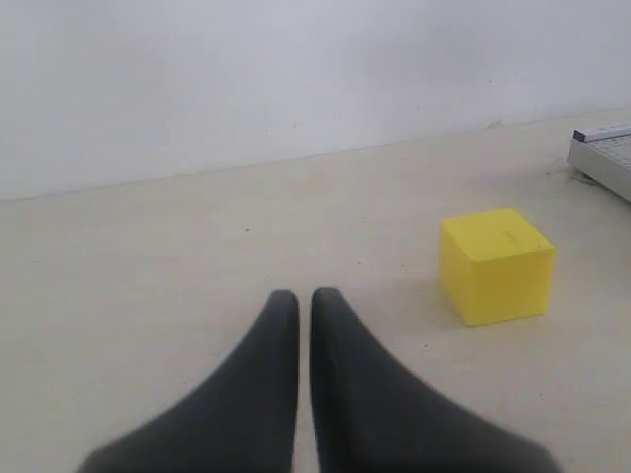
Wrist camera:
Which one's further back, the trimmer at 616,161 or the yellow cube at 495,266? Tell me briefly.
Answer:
The trimmer lies farther out.
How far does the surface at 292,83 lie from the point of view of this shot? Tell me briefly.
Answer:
0.635 m or so.
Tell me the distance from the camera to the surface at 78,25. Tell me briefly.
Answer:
The surface at 78,25 sits about 0.557 m away.
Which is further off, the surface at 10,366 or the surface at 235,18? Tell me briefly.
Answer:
The surface at 235,18 is further.
